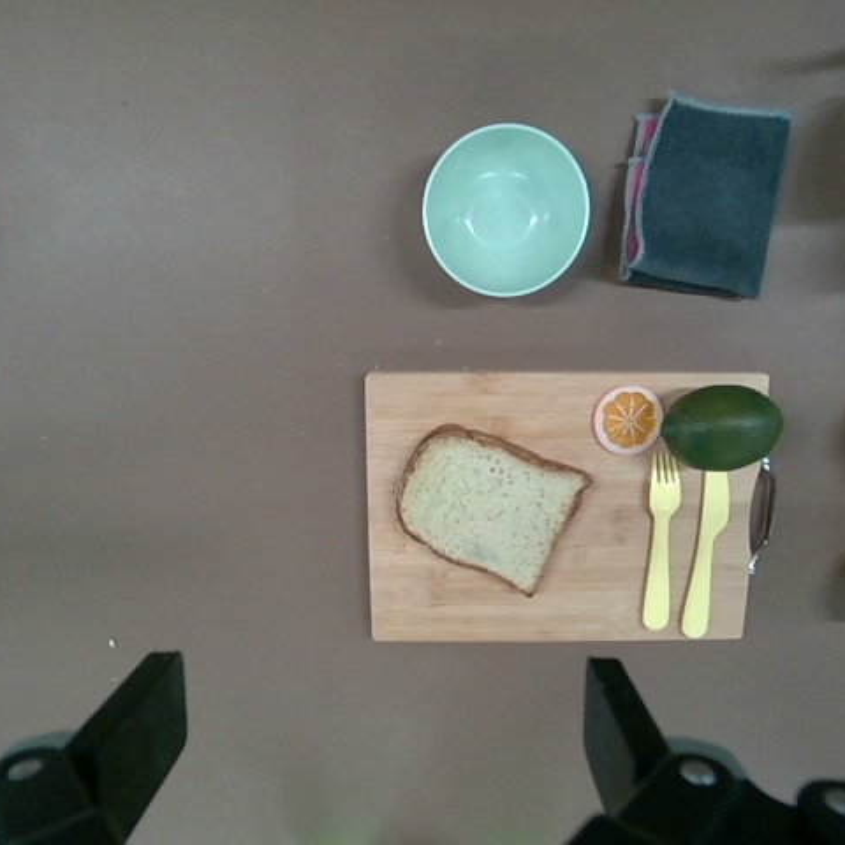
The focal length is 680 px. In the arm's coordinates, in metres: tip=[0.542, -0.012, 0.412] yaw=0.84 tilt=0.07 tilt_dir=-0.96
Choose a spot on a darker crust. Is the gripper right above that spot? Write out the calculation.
Darker crust: pixel (449, 430)
Where the gripper would land: (425, 409)
Gap right in the image: about 0.020 m
Gap up in the image: about -0.016 m
Image right, in the arm's axes = (cos(yaw), sin(yaw)) = (cos(0.84), sin(0.84)) = (0.667, 0.745)
Image up, in the arm's axes = (-sin(yaw), cos(yaw)) = (-0.745, 0.667)
Move = gap right * image right + gap up * image up = 0.020 * (0.667, 0.745) + (-0.016) * (-0.745, 0.667) = (0.025, 0.004) m
Goal = tip + move = (0.542, -0.012) + (0.025, 0.004) = (0.567, -0.008) m
Length of the move = sqrt(0.025^2 + 0.004^2) = 0.025 m
Lined up (within 0.02 m)? 0.025 >= 0.02, so no
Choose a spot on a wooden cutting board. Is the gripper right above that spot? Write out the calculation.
Wooden cutting board: pixel (428, 597)
Where the gripper would land: (425, 409)
Gap right in the image: about 0.001 m
Gap up in the image: about -0.167 m
Image right, in the arm's axes = (cos(yaw), sin(yaw)) = (cos(0.84), sin(0.84)) = (0.667, 0.745)
Image up, in the arm's axes = (-sin(yaw), cos(yaw)) = (-0.745, 0.667)
Move = gap right * image right + gap up * image up = 0.001 * (0.667, 0.745) + (-0.167) * (-0.745, 0.667) = (0.125, -0.111) m
Goal = tip + move = (0.542, -0.012) + (0.125, -0.111) = (0.667, -0.123) m
Length of the move = sqrt(0.125^2 + (-0.111)^2) = 0.167 m
Lined up (within 0.02 m)? 0.167 >= 0.02, so no
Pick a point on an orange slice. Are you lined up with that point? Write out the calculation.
Orange slice: pixel (629, 412)
Where the gripper would land: (425, 409)
Gap right in the image: about 0.166 m
Gap up in the image: about -0.003 m
Image right, in the arm's axes = (cos(yaw), sin(yaw)) = (cos(0.84), sin(0.84)) = (0.667, 0.745)
Image up, in the arm's axes = (-sin(yaw), cos(yaw)) = (-0.745, 0.667)
Move = gap right * image right + gap up * image up = 0.166 * (0.667, 0.745) + (-0.003) * (-0.745, 0.667) = (0.113, 0.122) m
Goal = tip + move = (0.542, -0.012) + (0.113, 0.122) = (0.655, 0.110) m
Length of the move = sqrt(0.113^2 + 0.122^2) = 0.166 m
Lined up (within 0.02 m)? 0.166 >= 0.02, so no
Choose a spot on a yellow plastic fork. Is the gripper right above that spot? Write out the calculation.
Yellow plastic fork: pixel (664, 476)
Where the gripper would land: (425, 409)
Gap right in the image: about 0.196 m
Gap up in the image: about -0.057 m
Image right, in the arm's axes = (cos(yaw), sin(yaw)) = (cos(0.84), sin(0.84)) = (0.667, 0.745)
Image up, in the arm's axes = (-sin(yaw), cos(yaw)) = (-0.745, 0.667)
Move = gap right * image right + gap up * image up = 0.196 * (0.667, 0.745) + (-0.057) * (-0.745, 0.667) = (0.173, 0.108) m
Goal = tip + move = (0.542, -0.012) + (0.173, 0.108) = (0.715, 0.096) m
Length of the move = sqrt(0.173^2 + 0.108^2) = 0.204 m
Lined up (within 0.02 m)? 0.204 >= 0.02, so no
